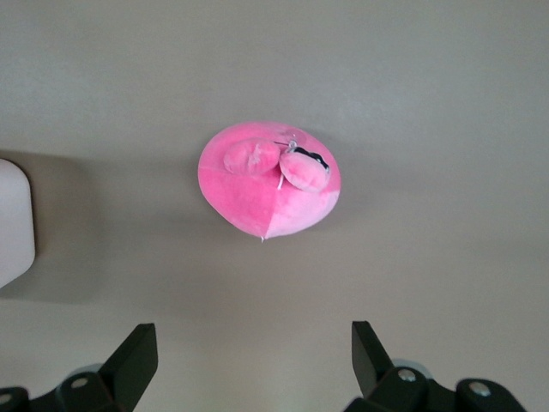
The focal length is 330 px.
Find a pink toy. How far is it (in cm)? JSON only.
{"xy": [269, 178], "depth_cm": 35.9}
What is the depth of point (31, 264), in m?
0.56
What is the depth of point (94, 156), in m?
0.52
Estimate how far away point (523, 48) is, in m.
0.46
